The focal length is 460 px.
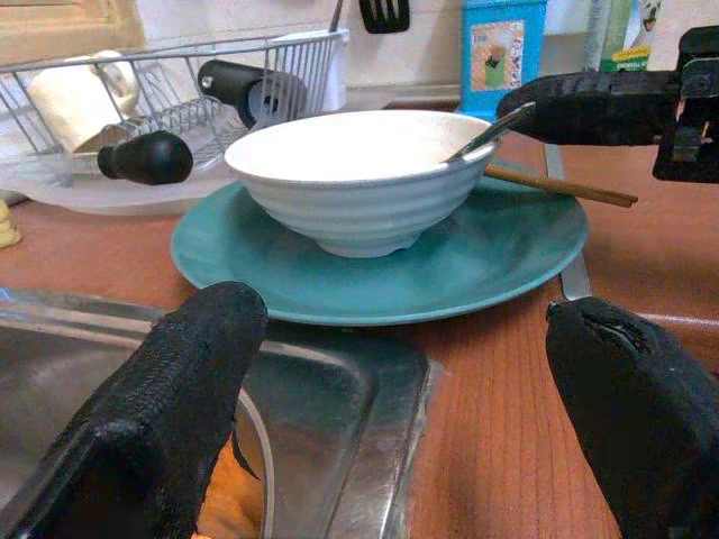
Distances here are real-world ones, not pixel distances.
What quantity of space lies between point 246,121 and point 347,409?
39.3 centimetres

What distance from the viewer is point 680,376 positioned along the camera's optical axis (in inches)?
2.55

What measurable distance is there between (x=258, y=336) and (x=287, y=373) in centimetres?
11.0

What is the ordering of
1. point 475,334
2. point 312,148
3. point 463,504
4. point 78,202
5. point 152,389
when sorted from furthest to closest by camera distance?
point 78,202 → point 312,148 → point 475,334 → point 463,504 → point 152,389

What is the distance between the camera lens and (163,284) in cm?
28.2

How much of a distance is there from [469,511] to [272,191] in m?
0.156

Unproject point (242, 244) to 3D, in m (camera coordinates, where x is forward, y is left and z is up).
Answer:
(0.275, 0.071, 0.015)

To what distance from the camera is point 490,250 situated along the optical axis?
25.9 cm

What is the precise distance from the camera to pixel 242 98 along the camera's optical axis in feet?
1.577

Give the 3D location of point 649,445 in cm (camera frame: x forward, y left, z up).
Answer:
(6.6, -4.3, -2.6)

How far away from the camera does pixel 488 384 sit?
0.189 m

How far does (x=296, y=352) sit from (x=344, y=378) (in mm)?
29

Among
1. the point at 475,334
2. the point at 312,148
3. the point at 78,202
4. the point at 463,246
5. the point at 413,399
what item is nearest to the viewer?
the point at 413,399

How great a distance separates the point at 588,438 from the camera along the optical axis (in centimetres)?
8.3

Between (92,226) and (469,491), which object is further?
(92,226)

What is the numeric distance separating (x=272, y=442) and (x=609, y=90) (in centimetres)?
19.8

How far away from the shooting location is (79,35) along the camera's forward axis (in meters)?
0.555

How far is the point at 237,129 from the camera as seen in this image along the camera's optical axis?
19.54 inches

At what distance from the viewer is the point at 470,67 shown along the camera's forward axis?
57.9 cm

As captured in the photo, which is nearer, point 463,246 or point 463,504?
point 463,504

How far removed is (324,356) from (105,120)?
379mm

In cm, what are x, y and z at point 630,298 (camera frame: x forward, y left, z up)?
(23.1, -13.9, -1.5)

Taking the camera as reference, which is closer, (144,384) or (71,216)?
(144,384)
